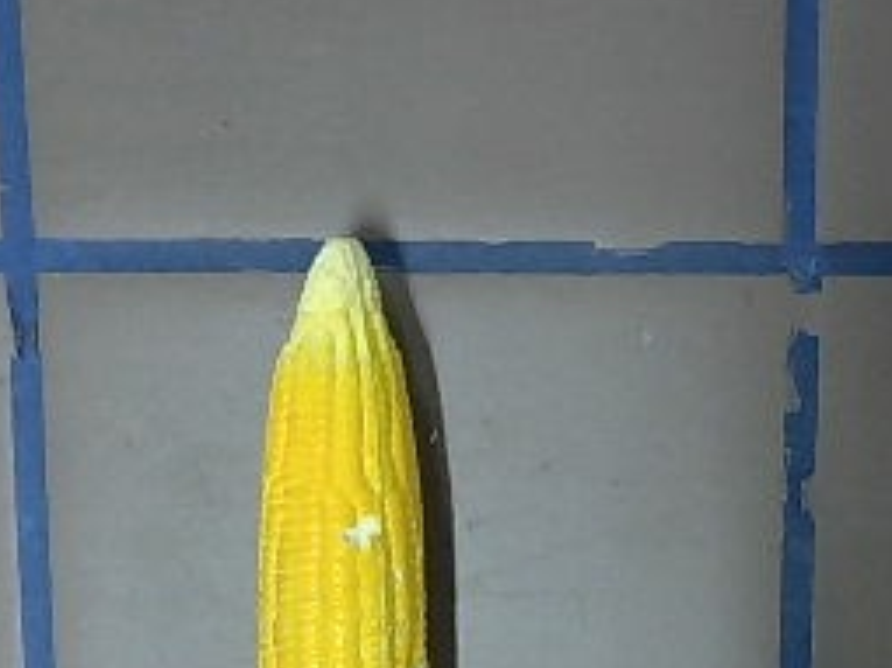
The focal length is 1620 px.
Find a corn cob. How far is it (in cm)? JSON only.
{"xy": [337, 529], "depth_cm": 47.1}
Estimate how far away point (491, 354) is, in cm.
49.6
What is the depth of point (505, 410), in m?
0.498
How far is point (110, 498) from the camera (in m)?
0.508
